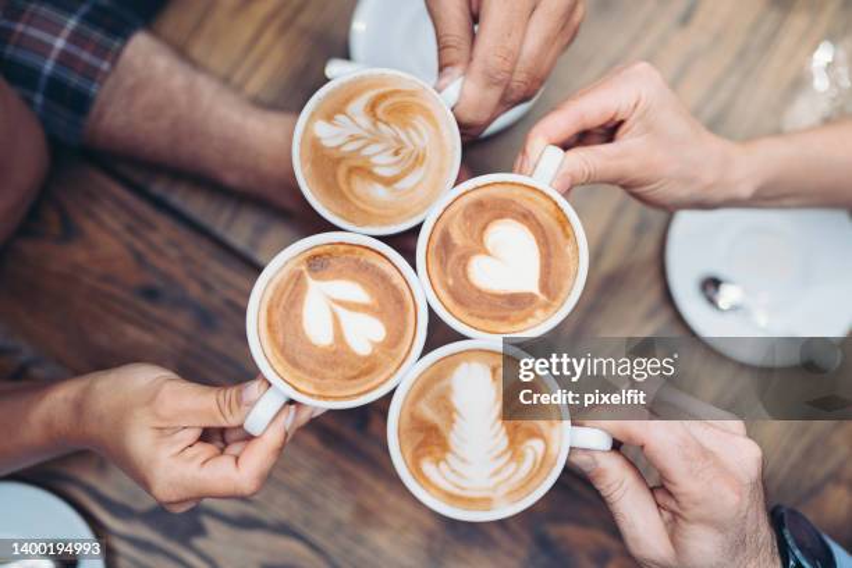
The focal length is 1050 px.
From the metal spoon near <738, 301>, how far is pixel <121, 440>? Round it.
approximately 38 centimetres
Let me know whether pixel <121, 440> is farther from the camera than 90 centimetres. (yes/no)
no
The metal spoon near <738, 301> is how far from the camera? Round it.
approximately 66 centimetres
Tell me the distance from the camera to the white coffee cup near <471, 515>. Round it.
approximately 58 centimetres
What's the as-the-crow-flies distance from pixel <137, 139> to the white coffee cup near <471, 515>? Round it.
approximately 34 centimetres
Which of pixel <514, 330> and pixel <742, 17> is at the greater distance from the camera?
pixel <742, 17>
